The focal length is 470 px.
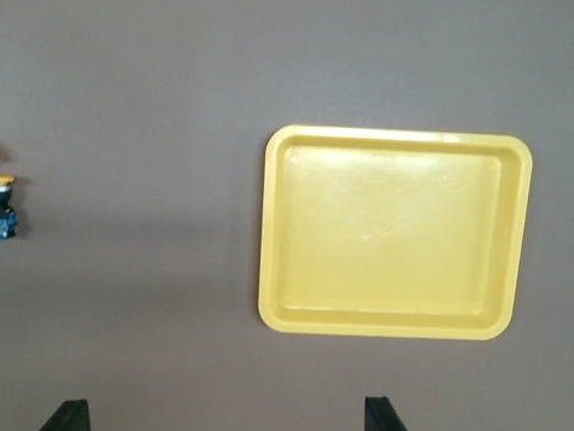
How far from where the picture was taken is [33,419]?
616 millimetres

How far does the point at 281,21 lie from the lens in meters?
0.580

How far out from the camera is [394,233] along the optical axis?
2.037 ft

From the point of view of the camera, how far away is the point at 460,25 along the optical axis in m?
0.595

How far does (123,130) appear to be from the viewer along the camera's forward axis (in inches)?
22.93

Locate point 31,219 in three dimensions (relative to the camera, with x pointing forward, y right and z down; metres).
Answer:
(0.587, -0.333, 0.004)

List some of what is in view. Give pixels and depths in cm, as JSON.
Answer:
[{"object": "yellow tray", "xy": [394, 232], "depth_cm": 62.1}]

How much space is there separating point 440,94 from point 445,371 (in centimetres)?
36.9

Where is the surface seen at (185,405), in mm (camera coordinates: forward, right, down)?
(628, -142, 263)

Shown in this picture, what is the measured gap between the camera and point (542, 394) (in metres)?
0.660

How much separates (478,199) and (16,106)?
1.977ft

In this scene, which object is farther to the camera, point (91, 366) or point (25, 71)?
point (91, 366)

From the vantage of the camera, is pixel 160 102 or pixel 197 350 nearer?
pixel 160 102

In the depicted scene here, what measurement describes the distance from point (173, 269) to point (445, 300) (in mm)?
367

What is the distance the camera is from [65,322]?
60.5cm

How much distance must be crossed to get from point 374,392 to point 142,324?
1.090 feet

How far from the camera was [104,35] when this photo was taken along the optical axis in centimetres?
56.8
